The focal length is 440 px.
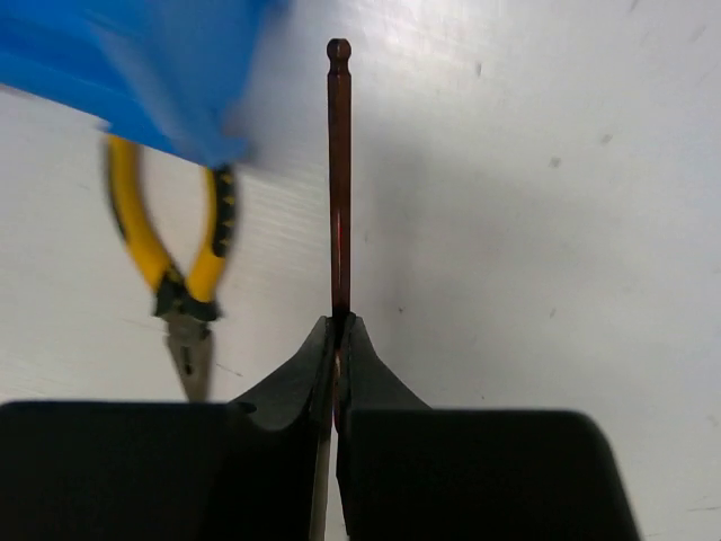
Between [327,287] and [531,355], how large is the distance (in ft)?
0.368

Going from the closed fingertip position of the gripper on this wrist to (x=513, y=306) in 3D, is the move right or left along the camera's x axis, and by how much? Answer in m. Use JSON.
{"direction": "right", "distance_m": 0.083}

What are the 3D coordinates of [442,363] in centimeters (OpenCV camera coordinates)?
(4.3, 4.6, 23.6)

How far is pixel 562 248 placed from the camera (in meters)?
0.208

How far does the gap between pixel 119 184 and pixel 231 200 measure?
0.050 m

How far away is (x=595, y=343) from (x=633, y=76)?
0.125 metres

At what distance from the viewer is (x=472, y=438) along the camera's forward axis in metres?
0.032

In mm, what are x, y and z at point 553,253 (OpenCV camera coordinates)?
(92, -12, 209)

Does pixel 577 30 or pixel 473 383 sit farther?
pixel 473 383

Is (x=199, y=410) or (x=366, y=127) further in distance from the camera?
(x=366, y=127)

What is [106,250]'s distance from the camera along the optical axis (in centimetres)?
22.5

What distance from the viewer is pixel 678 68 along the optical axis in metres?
0.177

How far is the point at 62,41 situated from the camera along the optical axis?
17.6 cm

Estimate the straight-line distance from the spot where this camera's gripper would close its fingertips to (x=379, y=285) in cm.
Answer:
7.5

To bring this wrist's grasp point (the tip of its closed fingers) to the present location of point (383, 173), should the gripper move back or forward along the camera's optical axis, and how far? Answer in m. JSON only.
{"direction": "forward", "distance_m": 0.052}

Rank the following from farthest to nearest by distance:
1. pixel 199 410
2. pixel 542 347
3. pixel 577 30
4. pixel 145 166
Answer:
pixel 542 347, pixel 145 166, pixel 577 30, pixel 199 410

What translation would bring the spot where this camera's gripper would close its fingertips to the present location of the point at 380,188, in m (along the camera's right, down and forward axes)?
(0.015, -0.057, 0.054)

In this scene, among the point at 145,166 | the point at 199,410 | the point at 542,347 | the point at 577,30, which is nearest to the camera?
the point at 199,410

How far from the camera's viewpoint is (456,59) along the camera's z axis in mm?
181

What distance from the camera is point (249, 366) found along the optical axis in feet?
0.803

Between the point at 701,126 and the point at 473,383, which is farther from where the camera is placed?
the point at 473,383

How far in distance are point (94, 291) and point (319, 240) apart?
0.415 ft

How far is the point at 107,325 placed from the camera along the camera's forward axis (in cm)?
24.2

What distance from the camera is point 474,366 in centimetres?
23.5

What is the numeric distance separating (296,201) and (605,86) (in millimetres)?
141

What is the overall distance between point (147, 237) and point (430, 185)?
13.6 centimetres

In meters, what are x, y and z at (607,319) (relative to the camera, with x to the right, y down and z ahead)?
(0.124, 0.021, 0.219)
